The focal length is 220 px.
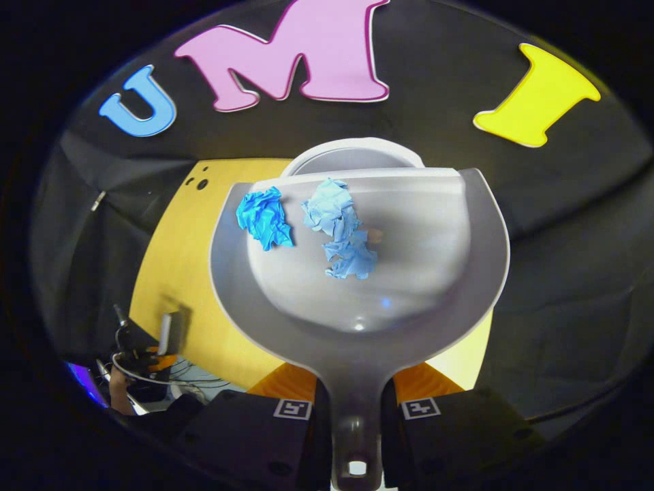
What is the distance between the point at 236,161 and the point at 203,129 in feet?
0.66

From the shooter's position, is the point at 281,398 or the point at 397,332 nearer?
the point at 281,398

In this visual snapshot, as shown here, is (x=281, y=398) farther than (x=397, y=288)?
No

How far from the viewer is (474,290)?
11.7 cm

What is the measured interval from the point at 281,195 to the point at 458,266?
158 millimetres

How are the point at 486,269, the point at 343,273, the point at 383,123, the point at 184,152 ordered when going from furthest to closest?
1. the point at 184,152
2. the point at 383,123
3. the point at 343,273
4. the point at 486,269

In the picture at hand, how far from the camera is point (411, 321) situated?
0.14 meters

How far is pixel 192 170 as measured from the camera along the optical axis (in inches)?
26.68

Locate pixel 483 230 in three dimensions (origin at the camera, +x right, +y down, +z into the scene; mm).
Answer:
(115, -14, 131)

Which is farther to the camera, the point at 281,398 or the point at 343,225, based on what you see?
the point at 343,225

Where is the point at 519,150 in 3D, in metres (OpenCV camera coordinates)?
(0.340, -0.203, 0.240)

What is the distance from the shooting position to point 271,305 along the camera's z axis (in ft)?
0.52

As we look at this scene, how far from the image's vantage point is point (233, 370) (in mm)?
397

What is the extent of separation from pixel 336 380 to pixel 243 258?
0.13 m

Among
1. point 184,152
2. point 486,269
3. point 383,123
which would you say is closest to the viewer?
point 486,269

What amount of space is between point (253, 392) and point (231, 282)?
9.4cm

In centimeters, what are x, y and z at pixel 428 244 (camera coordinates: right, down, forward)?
(7.6, -0.1, 15.1)

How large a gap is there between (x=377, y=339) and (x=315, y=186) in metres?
0.14

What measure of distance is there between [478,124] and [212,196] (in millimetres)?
697

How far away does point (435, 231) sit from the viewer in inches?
5.97

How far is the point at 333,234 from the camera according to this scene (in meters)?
0.17

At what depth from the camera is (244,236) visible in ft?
0.59

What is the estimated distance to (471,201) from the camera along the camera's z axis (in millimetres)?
146
